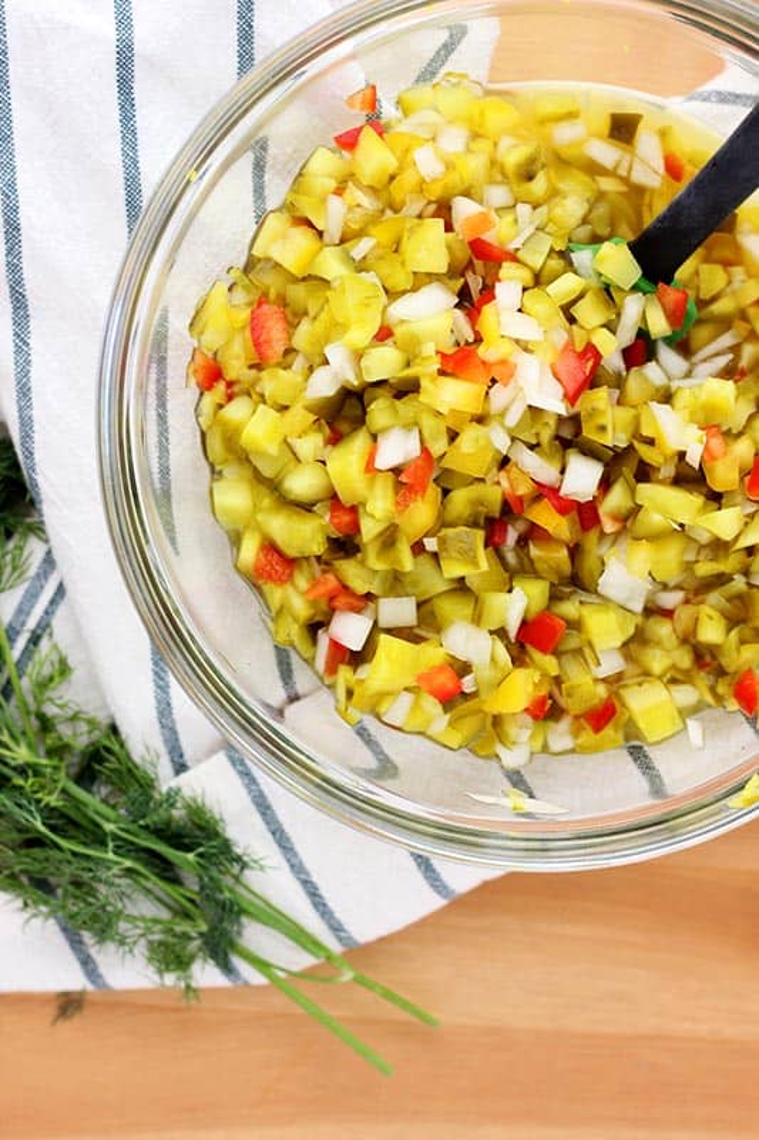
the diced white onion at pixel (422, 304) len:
0.6 in
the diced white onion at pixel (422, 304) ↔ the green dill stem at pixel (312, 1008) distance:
7.6 in
